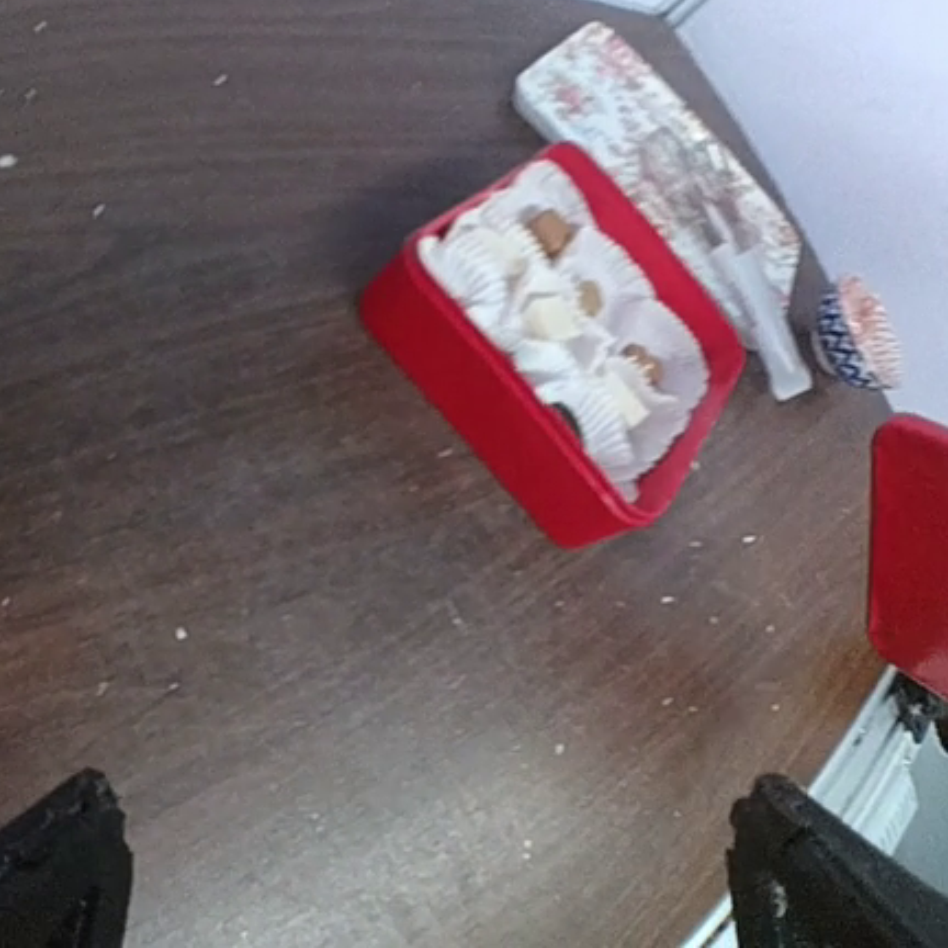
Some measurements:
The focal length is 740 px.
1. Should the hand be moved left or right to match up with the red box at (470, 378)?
It's right for the red box at (470, 378).
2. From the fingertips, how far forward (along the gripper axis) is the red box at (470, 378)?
10.6 in along the approach axis.
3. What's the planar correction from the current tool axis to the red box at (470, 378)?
Shift 0.7 in to the right and 1.2 in down.
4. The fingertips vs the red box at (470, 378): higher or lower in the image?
The fingertips are lower in the image.
